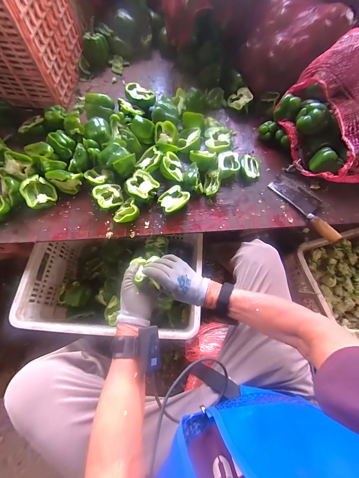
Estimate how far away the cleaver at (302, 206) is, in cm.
62.9
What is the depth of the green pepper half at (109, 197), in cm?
60.6
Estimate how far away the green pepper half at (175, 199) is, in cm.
60.6
